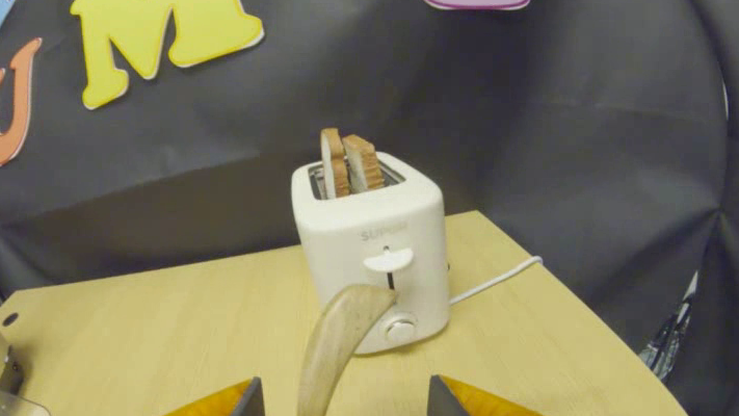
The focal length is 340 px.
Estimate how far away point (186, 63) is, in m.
0.38
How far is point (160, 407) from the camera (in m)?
0.28
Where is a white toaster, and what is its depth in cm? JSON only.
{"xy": [372, 231], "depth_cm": 25.2}
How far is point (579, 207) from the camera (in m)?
0.43
